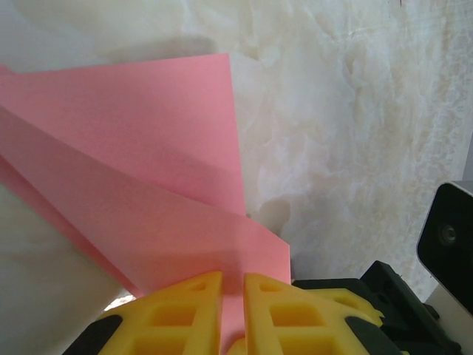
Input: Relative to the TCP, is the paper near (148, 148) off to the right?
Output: No
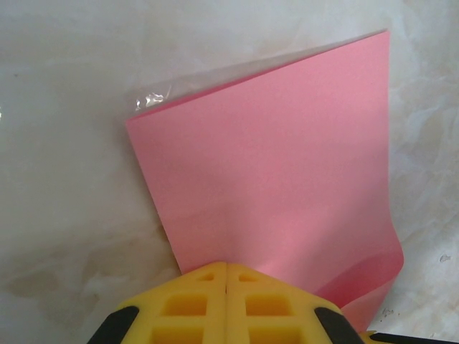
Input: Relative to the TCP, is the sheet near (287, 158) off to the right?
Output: Yes
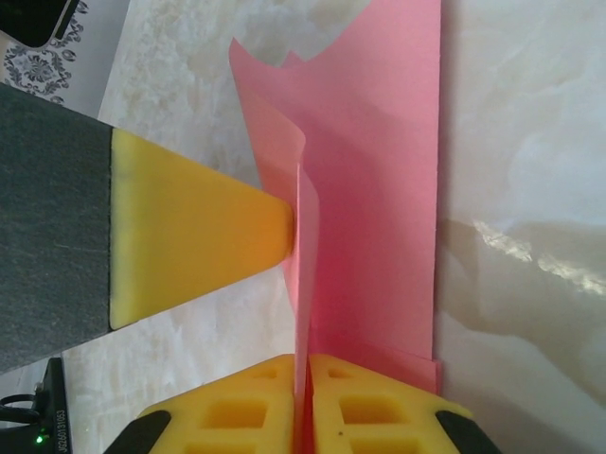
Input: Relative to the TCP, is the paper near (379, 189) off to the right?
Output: Yes
